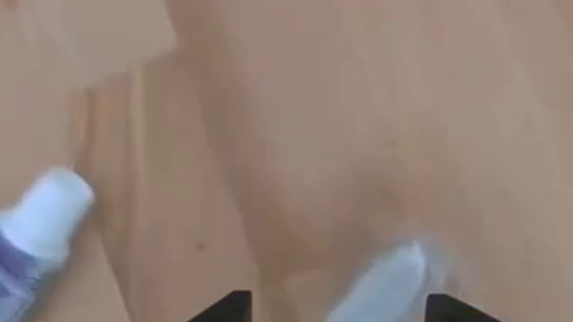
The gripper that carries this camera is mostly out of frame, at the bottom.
The forward distance from the fingertips along the gripper's axis to the toothbrush is 1.2 inches.
To reach the toothbrush, the hand has to go right.
